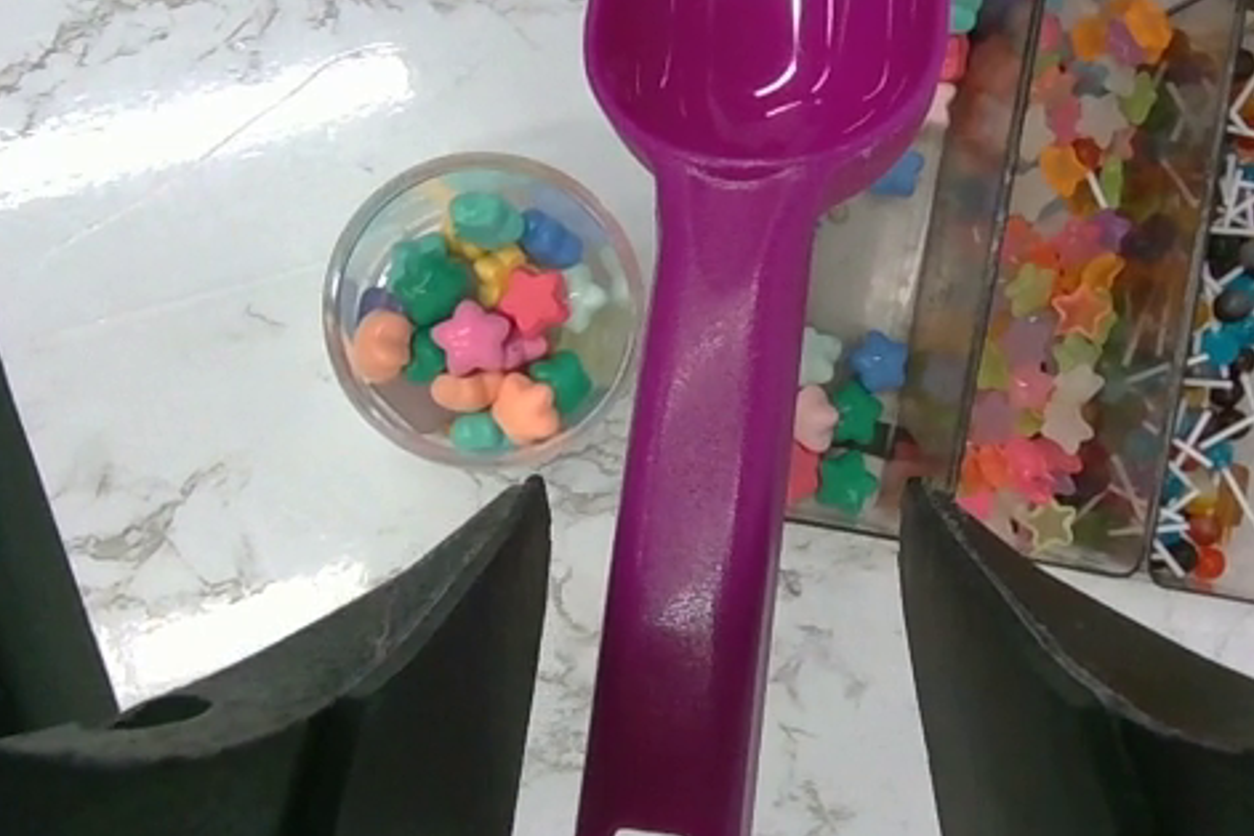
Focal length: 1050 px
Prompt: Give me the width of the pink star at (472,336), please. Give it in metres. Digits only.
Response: 0.023

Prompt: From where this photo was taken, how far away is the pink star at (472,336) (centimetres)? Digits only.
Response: 32.8

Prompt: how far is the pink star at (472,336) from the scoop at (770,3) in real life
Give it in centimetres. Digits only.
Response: 17.8

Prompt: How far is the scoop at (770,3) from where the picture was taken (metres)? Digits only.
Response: 0.184

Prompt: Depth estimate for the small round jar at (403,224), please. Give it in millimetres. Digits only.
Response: 336

